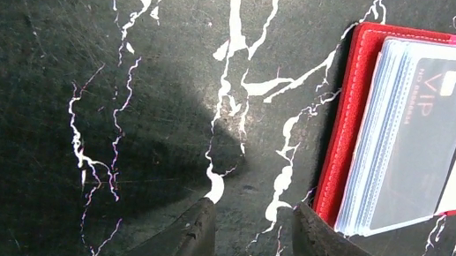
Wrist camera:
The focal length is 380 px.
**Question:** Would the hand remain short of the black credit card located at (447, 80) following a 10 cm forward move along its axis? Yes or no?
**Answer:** no

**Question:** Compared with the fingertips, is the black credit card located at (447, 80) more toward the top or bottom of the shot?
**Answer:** top

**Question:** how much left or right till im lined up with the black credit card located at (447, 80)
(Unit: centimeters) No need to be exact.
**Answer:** 9 cm to the right

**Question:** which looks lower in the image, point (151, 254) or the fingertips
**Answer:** point (151, 254)

